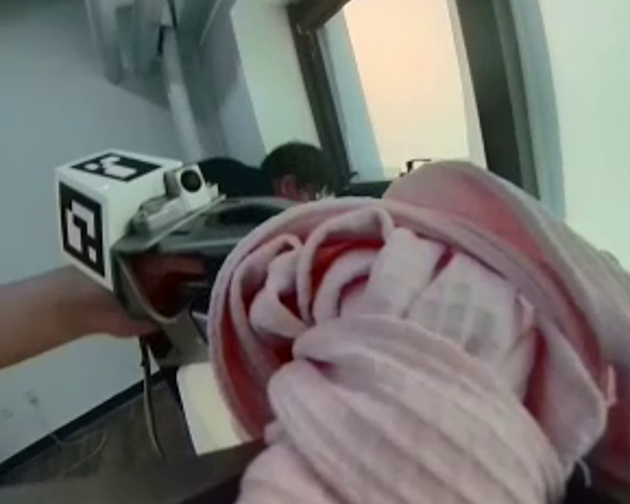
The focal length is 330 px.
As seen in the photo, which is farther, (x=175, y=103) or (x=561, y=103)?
(x=175, y=103)

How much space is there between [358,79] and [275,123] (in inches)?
15.08

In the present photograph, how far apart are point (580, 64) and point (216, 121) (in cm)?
182.7

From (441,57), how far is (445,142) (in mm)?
255

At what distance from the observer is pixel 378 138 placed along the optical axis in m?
1.22

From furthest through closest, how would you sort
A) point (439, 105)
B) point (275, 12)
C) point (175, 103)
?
point (175, 103)
point (275, 12)
point (439, 105)

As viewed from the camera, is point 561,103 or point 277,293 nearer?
point 277,293

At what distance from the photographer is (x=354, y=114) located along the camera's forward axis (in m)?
1.30

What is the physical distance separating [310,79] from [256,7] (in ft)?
1.23

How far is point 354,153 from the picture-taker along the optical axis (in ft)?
4.62

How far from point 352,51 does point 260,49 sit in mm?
389

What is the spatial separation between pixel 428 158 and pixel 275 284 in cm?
105.4

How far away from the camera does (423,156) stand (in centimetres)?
104.3

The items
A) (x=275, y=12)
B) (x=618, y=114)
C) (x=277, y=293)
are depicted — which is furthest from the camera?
(x=275, y=12)

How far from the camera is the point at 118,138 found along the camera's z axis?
203.2cm

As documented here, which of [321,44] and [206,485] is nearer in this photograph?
[206,485]

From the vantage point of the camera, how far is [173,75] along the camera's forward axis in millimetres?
1684

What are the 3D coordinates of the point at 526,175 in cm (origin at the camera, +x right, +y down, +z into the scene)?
(49.8, -19.5, 67.5)

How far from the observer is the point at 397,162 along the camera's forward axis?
1.18 metres

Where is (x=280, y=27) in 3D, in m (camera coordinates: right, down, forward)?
(-0.192, -0.940, 1.295)

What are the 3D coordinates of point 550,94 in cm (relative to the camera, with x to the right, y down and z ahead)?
(52.8, -38.8, 60.4)

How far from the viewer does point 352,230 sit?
98mm

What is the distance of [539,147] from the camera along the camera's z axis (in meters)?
0.66
